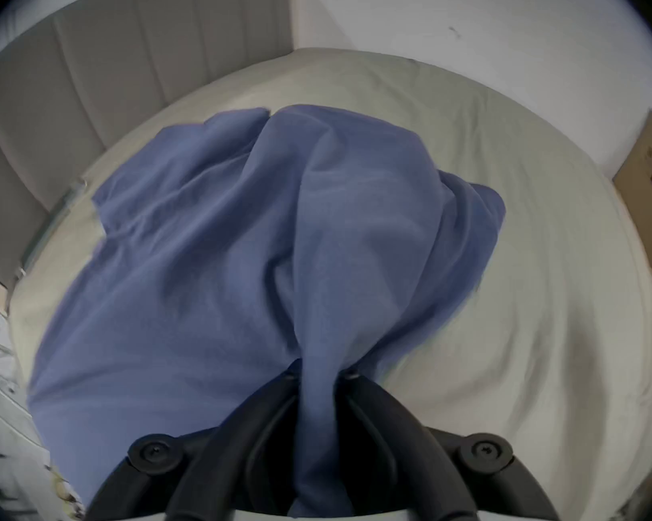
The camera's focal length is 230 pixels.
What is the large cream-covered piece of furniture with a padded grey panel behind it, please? A bed
Camera-to-spot at (x=331, y=380) range? 0.085 m.
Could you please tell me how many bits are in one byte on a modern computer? Eight bits
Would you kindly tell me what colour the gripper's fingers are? The gripper's fingers are black.
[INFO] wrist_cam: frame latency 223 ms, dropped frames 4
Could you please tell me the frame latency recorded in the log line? The recorded frame latency is 223 ms.
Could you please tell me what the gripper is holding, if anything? A bluish-purple piece of fabric
Give the depth of the blue shirt at (x=225, y=249) relative to the camera. 0.137 m.
